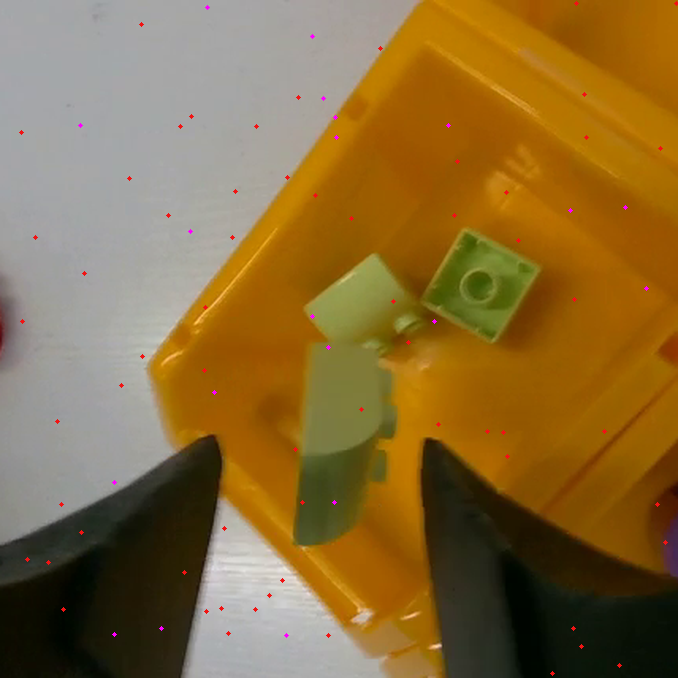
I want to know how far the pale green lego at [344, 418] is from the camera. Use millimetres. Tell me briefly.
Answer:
Around 152 mm.
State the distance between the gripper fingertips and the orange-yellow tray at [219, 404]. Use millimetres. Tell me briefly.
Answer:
102 mm.
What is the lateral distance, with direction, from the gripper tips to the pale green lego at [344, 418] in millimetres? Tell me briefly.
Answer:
Looks like 6 mm right.
